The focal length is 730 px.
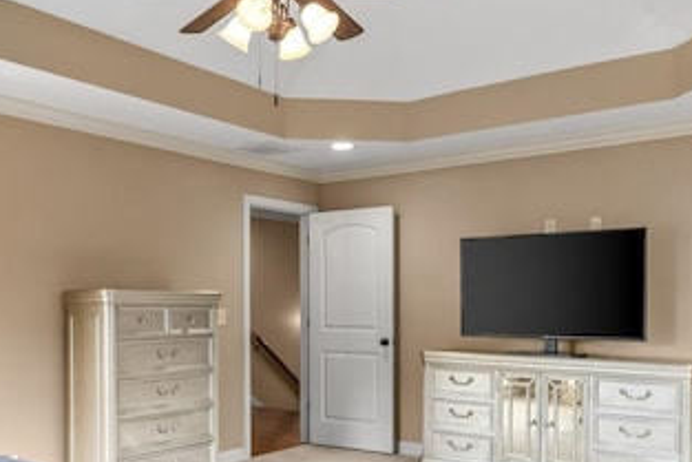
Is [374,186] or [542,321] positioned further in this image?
[374,186]

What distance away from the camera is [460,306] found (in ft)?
19.1

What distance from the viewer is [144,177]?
5.11 m

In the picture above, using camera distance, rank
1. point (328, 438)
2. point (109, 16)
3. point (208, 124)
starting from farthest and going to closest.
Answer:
point (328, 438)
point (208, 124)
point (109, 16)

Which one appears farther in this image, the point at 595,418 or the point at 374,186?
the point at 374,186

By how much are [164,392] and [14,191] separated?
5.00 ft

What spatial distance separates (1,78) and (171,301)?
1613 millimetres

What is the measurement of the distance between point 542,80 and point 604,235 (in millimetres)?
1121

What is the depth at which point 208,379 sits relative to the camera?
15.7 ft

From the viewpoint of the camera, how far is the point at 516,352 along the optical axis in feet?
18.1

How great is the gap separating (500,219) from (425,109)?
1058mm

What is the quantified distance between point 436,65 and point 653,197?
1.74 metres

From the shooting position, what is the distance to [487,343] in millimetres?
5764

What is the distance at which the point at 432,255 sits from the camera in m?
6.14

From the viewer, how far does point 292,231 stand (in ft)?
30.2

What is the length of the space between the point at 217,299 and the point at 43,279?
1.14 metres

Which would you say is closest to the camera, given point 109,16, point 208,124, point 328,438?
point 109,16

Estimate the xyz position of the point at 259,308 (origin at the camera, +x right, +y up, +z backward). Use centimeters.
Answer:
(-107, -97, -883)

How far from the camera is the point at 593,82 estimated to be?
4.85 m

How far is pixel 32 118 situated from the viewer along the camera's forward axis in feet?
14.3

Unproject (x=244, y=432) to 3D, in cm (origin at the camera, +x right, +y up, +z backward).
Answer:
(-83, -164, -572)

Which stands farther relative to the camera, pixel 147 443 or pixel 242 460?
pixel 242 460

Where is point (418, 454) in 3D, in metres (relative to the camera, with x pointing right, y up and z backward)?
(0.60, -1.87, -5.98)
